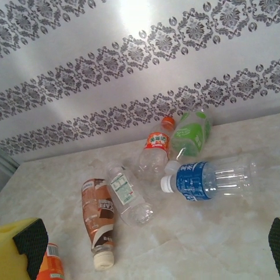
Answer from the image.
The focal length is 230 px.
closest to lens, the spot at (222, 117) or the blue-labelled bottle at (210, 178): The blue-labelled bottle at (210, 178)
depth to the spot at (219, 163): 13.7 inches
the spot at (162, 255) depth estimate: 13.9 inches
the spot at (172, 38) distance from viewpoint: 16.0 inches
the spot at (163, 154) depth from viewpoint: 17.5 inches
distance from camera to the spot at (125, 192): 15.8 inches
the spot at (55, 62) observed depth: 20.0 inches
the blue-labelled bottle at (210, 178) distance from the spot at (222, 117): 8.2 inches
